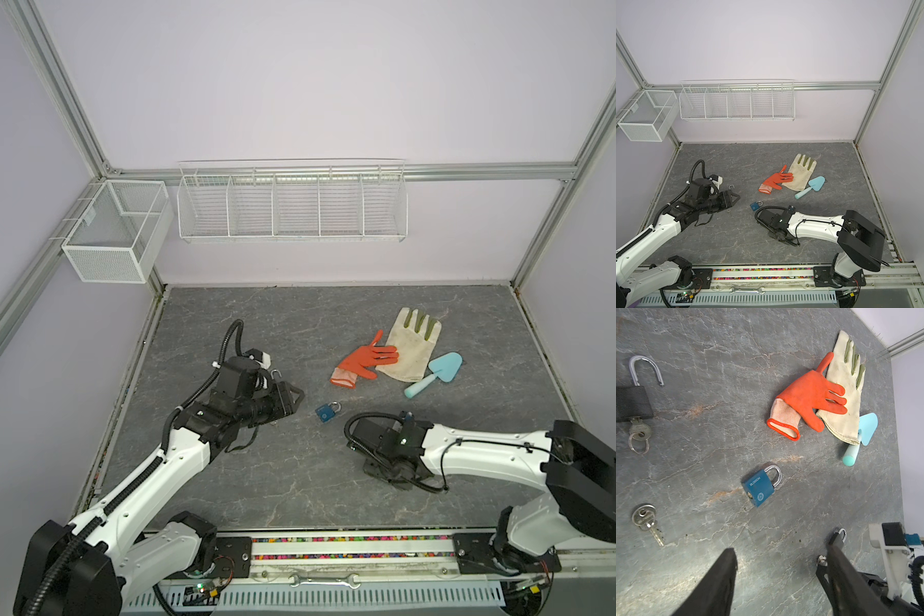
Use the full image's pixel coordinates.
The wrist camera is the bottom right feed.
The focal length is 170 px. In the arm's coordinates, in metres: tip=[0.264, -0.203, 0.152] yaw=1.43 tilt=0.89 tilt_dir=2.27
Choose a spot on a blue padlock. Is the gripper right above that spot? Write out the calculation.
Blue padlock: at (761, 485)
Spot straight below the gripper: (700, 522)
Gap right in the image ≈ 0.072 m
Gap up in the image ≈ 0.041 m
Image right, in the arm's axes = (cos(yaw), sin(yaw)) = (cos(1.43), sin(1.43)) = (0.140, 0.990)
Image up, in the arm's axes = (-sin(yaw), cos(yaw)) = (-0.990, 0.140)
Move = gap right × image right + gap up × image up = 0.072 × (0.140, 0.990) + 0.041 × (-0.990, 0.140) = (-0.031, 0.077) m
New position = tip + move = (0.264, -0.203) + (-0.031, 0.077) = (0.233, -0.126) m
Length of the move = √((-0.031)² + 0.077²) = 0.083 m
Lined up (within 0.02 m)? 0.083 ≥ 0.02, so no
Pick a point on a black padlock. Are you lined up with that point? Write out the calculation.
Black padlock: at (627, 403)
Spot straight below the gripper: (700, 522)
Gap right in the image ≈ -0.074 m
Gap up in the image ≈ 0.110 m
Image right, in the arm's axes = (cos(yaw), sin(yaw)) = (cos(1.43), sin(1.43)) = (0.140, 0.990)
Image up, in the arm's axes = (-sin(yaw), cos(yaw)) = (-0.990, 0.140)
Move = gap right × image right + gap up × image up = -0.074 × (0.140, 0.990) + 0.110 × (-0.990, 0.140) = (-0.119, -0.058) m
New position = tip + move = (0.264, -0.203) + (-0.119, -0.058) = (0.145, -0.261) m
Length of the move = √((-0.119)² + (-0.058)²) = 0.132 m
Lined up (within 0.02 m)? 0.132 ≥ 0.02, so no
